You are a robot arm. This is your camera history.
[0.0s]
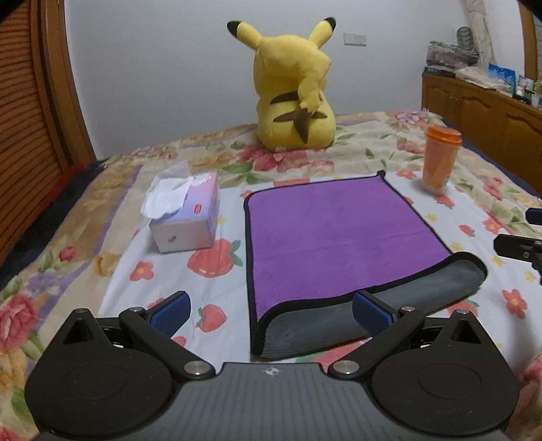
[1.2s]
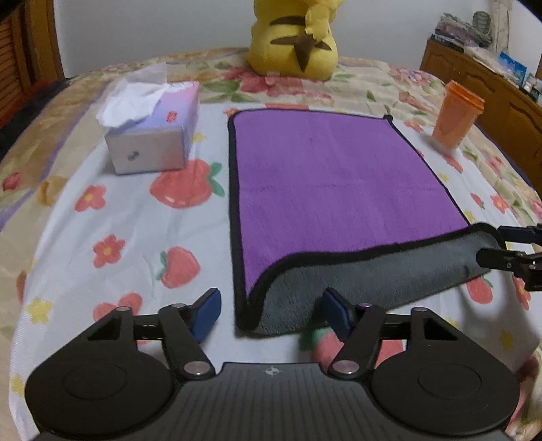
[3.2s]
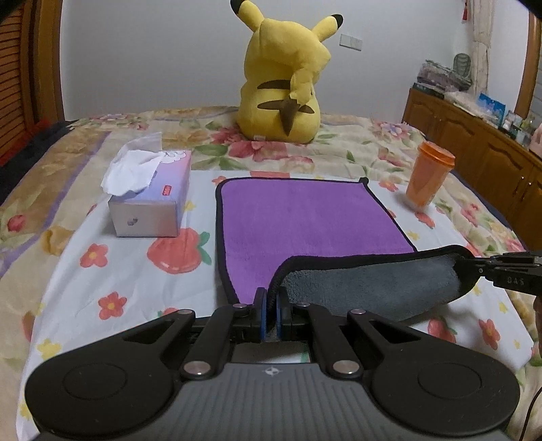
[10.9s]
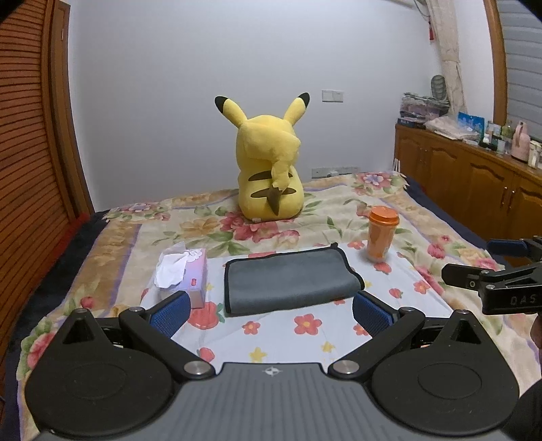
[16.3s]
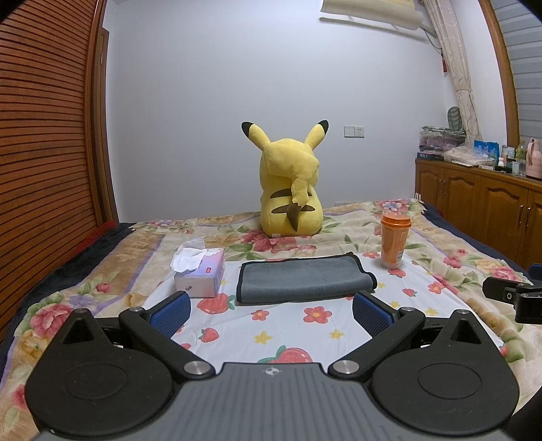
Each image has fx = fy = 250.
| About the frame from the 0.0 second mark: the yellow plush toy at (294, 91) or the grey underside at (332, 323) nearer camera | The grey underside |
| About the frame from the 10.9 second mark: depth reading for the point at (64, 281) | 0.523 metres |
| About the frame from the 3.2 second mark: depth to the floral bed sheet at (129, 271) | 0.253 metres |
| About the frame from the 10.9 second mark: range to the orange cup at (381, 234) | 0.586 metres |
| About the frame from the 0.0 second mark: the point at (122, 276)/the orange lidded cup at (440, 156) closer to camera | The point at (122, 276) |
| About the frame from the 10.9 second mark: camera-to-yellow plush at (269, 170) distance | 0.826 metres |
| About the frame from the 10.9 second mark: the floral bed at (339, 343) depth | 0.424 metres |
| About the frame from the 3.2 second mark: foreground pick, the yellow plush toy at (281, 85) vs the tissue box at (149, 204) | The tissue box |
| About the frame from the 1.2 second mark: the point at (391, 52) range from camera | 1.329 metres |
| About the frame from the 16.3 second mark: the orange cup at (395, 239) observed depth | 0.586 metres |
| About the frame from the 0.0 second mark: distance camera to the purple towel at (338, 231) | 0.373 metres |
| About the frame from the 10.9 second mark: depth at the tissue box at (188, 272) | 0.527 metres |
